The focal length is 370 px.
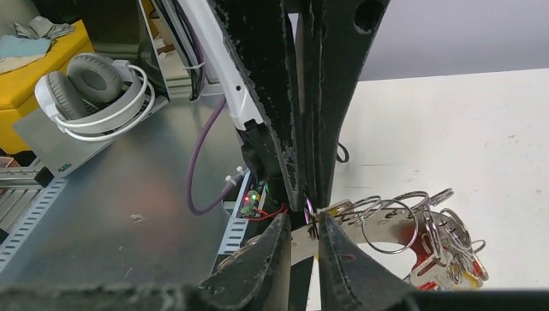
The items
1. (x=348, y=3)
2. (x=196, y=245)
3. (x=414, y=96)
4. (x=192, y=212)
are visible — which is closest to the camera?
(x=348, y=3)

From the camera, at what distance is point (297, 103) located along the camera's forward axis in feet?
0.37

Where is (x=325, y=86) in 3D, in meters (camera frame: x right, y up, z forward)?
(0.015, 0.020, 0.107)

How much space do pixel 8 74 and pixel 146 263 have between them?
2239 mm

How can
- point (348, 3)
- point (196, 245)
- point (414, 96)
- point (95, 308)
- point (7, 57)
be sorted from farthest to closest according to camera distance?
point (7, 57) > point (414, 96) > point (196, 245) > point (348, 3) > point (95, 308)

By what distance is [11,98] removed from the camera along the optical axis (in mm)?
2008

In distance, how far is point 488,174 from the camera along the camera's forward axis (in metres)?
0.45

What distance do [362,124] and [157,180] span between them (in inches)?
13.46

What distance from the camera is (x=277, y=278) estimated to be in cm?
8.7

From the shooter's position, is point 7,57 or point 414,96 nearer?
point 414,96

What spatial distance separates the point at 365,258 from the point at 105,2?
215.4 cm

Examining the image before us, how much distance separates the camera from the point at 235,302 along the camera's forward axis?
0.220ft

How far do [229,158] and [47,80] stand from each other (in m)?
0.39

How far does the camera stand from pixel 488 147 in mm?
483

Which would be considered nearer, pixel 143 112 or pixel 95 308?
pixel 95 308

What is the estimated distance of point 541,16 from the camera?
57.9 centimetres

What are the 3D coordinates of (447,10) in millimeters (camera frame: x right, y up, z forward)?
(293, 245, 612)

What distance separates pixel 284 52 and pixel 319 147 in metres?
0.04

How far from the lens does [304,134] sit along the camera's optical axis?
120mm

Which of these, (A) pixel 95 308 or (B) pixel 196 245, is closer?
(A) pixel 95 308

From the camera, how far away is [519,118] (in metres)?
0.51

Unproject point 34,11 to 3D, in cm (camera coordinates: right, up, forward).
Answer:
(-154.6, 92.8, 259.3)

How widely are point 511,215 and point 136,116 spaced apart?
24.81 inches
